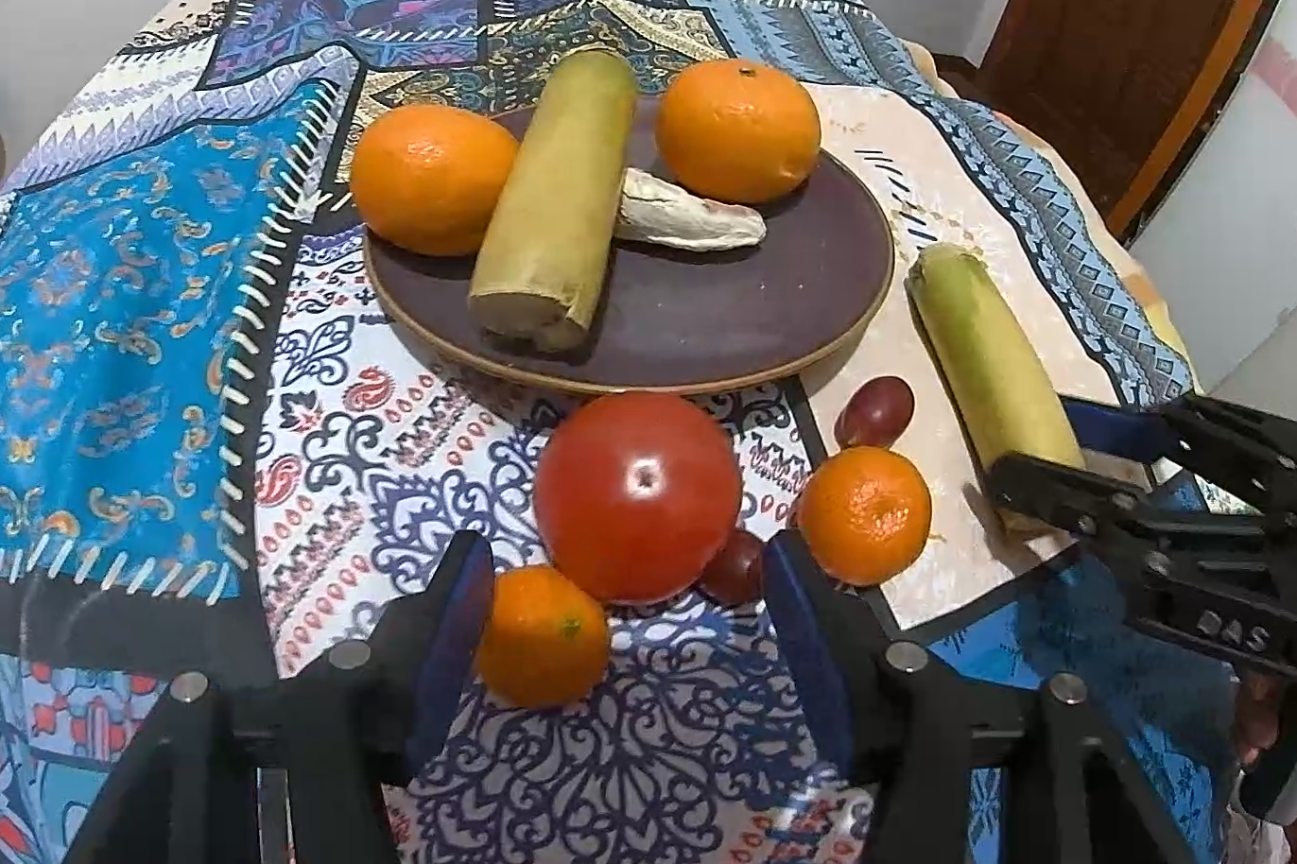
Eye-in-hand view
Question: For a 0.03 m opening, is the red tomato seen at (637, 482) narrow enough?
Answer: no

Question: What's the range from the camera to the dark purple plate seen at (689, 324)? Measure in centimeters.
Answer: 18.3 cm

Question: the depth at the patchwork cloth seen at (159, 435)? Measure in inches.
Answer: 5.9 in

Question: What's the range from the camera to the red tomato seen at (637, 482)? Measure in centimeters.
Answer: 11.5 cm

